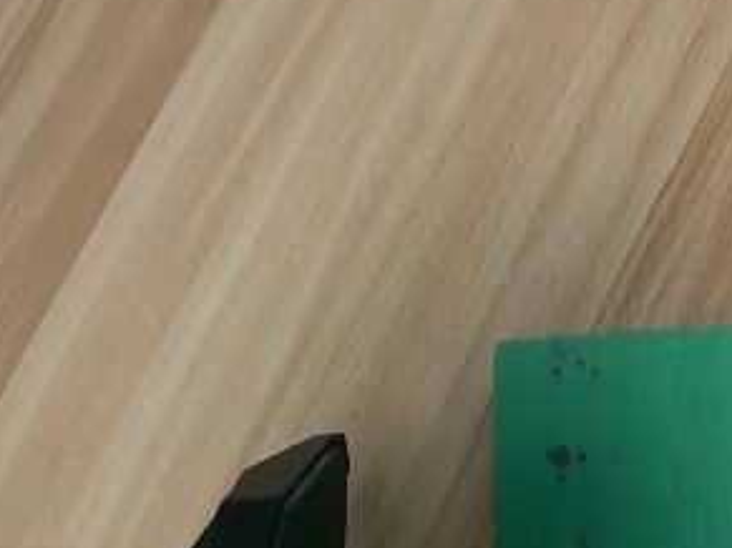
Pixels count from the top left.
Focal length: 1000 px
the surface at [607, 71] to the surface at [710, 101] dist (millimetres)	21
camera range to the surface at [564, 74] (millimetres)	194
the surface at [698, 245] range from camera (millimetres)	172
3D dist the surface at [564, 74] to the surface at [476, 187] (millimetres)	28
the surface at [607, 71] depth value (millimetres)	191
